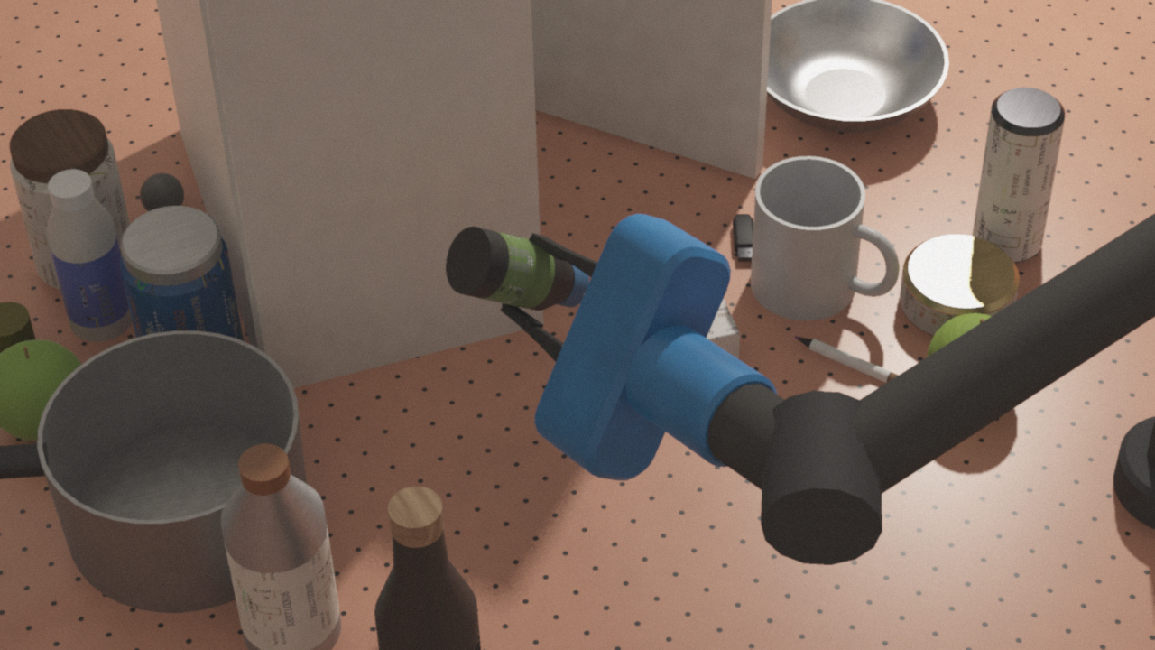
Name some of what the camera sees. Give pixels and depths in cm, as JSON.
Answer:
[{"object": "ball", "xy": [161, 191], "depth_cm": 173.2}, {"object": "jar", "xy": [179, 273], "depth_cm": 153.6}]

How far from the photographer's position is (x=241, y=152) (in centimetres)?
146.1

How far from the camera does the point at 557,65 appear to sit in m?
1.790

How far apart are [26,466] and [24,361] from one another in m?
0.123

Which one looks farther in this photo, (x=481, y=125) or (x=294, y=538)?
(x=481, y=125)

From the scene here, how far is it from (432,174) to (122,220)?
28.4 centimetres

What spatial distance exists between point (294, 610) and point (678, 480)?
0.296 meters

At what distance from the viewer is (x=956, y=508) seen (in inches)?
60.51

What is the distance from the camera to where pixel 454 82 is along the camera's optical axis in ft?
4.855

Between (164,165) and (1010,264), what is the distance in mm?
668

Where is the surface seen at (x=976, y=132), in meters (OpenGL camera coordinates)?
(0.321, 0.155, -1.811)

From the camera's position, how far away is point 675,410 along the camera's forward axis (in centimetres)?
129.0

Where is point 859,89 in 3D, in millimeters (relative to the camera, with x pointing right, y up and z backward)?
(231, 192, -1844)

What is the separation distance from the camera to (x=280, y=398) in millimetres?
1528

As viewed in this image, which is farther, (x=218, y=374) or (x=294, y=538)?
(x=218, y=374)

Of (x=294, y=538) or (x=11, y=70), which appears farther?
(x=11, y=70)

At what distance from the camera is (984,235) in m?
1.693

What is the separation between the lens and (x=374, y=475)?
1567 mm
